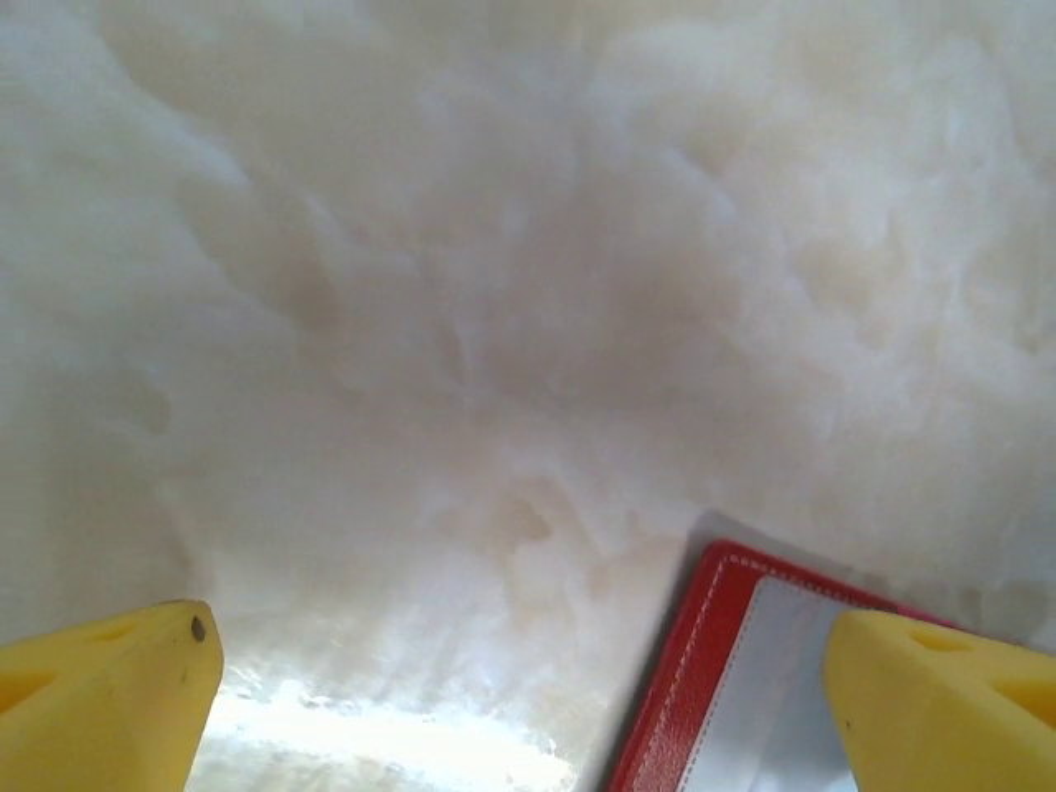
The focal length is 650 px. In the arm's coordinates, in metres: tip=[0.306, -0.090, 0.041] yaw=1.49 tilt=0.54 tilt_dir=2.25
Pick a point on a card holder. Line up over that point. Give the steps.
Card holder: pixel (685, 677)
Spot straight below the gripper: (462, 575)
Error right in the picture ≈ 0.048 m
Error up in the picture ≈ -0.028 m
Picture right, in the arm's axes = (cos(yaw), sin(yaw)) = (cos(1.49), sin(1.49)) = (0.081, 0.997)
Picture up, in the arm's axes = (-sin(yaw), cos(yaw)) = (-0.997, 0.081)
Move = error right · picture right + error up · picture up = 0.048 · (0.081, 0.997) + (-0.028) · (-0.997, 0.081) = (0.032, 0.046) m
Goal = tip + move = (0.306, -0.090) + (0.032, 0.046) = (0.338, -0.044) m
Distance to move = √(0.032² + 0.046²) = 0.056 m
Lined up already (within 0.02 m)? 0.056 ≥ 0.02, so no
